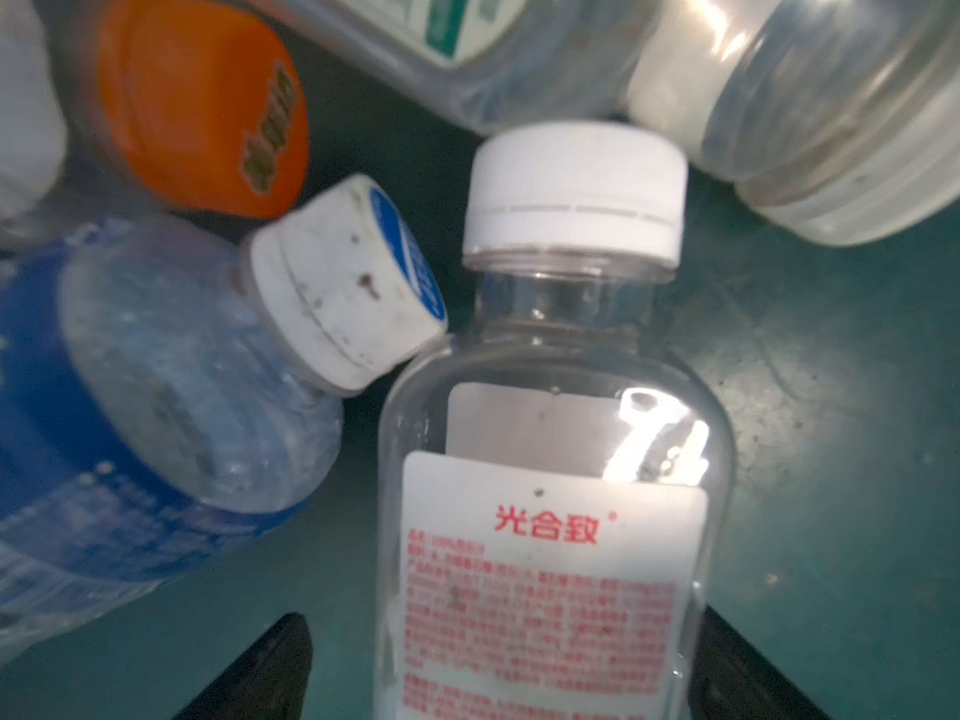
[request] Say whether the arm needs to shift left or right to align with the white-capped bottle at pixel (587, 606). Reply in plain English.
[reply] The lateral correction needed for the white-capped bottle at pixel (587, 606) is to the right.
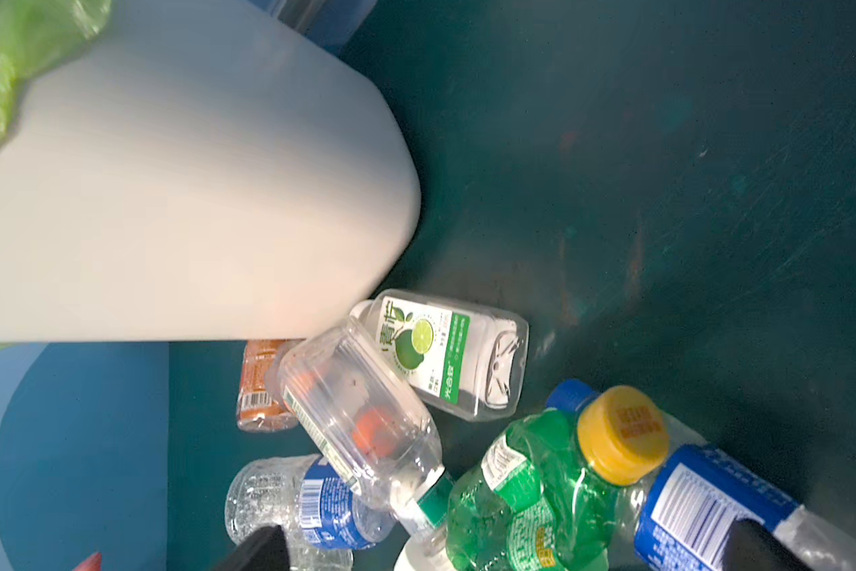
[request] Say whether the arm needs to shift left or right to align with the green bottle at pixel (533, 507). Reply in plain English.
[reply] The lateral correction needed for the green bottle at pixel (533, 507) is to the right.
